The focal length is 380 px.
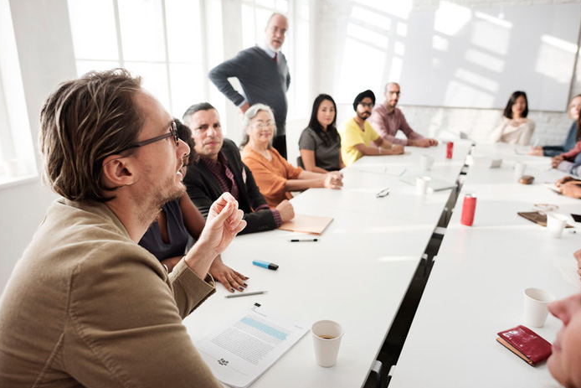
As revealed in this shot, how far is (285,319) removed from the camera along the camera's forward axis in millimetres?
1121

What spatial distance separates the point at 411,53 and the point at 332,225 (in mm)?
4714

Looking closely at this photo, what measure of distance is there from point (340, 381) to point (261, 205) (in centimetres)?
146

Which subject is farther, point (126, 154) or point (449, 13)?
point (449, 13)

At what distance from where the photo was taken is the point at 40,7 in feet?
7.60

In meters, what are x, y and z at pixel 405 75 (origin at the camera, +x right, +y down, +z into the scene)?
(1.73, -1.79, 5.77)

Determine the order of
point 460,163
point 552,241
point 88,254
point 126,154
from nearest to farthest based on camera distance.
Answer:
point 88,254 < point 126,154 < point 552,241 < point 460,163

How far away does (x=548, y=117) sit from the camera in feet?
16.9

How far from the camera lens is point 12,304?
25.0 inches

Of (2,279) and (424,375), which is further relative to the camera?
(2,279)

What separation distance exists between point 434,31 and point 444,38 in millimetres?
174

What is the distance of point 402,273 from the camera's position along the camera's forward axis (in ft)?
4.62

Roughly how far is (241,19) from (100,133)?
402 cm

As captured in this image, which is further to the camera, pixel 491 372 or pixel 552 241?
pixel 552 241

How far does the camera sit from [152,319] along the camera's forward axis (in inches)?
24.1

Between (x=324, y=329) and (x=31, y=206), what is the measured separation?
227 cm

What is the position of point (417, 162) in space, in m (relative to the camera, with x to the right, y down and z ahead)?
(1.12, -0.27, 3.41)

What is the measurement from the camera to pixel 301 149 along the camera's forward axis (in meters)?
3.40

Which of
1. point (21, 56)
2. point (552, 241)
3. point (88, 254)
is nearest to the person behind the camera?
point (88, 254)

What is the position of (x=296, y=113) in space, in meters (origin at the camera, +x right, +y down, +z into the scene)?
(0.10, -1.33, 6.36)

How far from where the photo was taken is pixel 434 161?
129 inches

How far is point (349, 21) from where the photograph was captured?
19.7 feet

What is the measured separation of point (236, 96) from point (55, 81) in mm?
1427
